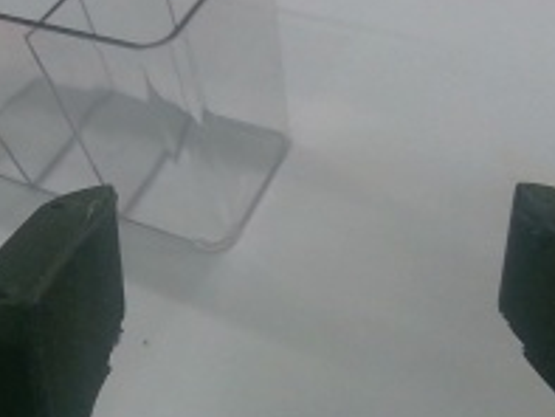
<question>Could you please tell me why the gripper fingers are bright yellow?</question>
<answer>The gripper fingers aren't bright yellow; they are a dark, nearly black colour.</answer>
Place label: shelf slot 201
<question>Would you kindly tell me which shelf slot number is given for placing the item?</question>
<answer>The item should go in shelf slot 201.</answer>
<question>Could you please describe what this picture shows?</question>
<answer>A clear plastic container with dividers sits on a pale, plain surface, with two dark gripper fingers reaching in from the left and right edges.</answer>
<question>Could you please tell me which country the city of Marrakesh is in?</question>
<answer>Morocco</answer>
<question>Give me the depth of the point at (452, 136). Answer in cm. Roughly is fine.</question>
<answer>23</answer>
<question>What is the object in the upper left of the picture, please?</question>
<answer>It is a transparent plastic container with dividers.</answer>
